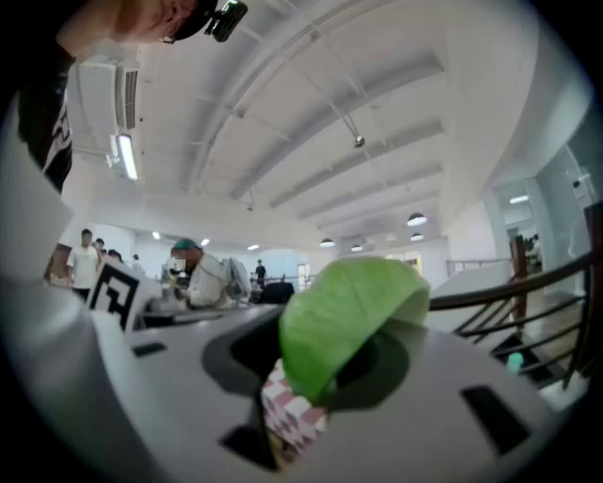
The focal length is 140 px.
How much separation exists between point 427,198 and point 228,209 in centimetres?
747.4

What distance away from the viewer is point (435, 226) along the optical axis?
544.8 centimetres

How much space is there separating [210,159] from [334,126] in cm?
253.5

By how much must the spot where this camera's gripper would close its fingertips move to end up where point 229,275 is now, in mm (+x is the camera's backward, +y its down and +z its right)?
(-1152, 316, -721)

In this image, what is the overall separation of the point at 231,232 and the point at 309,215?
3.304 metres

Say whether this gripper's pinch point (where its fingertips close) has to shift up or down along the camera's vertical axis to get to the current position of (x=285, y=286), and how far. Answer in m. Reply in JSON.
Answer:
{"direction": "down", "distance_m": 0.356}

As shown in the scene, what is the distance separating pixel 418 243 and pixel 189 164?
936.4 centimetres

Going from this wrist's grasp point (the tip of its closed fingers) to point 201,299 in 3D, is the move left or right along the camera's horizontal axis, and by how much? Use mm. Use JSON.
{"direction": "left", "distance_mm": 870}

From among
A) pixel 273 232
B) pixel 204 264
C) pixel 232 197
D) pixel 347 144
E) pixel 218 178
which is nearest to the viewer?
pixel 204 264

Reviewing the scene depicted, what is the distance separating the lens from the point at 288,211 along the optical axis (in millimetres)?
6210

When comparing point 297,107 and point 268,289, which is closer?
point 268,289

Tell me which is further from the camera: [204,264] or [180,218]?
[180,218]

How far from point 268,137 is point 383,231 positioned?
7.014 meters

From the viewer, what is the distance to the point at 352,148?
3064mm

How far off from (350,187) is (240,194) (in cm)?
370.4

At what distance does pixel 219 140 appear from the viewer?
201.8 cm

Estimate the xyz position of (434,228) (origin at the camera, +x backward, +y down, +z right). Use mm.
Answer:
(-5482, -439, 6331)

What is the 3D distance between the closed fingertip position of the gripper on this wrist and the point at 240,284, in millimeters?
1421

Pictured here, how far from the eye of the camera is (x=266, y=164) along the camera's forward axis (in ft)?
10.735

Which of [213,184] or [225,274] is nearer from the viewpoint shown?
[225,274]

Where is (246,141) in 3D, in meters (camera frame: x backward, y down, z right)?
(-2.544, -2.021, -1.228)

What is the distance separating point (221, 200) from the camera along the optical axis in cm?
444.8

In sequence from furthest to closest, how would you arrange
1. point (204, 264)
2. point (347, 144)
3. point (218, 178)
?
point (218, 178), point (347, 144), point (204, 264)

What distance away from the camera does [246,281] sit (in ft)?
4.509

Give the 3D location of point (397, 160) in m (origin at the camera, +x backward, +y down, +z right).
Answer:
(-3.228, -2.118, 2.544)

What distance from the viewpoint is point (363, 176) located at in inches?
160.10

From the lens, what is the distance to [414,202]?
4.786 metres
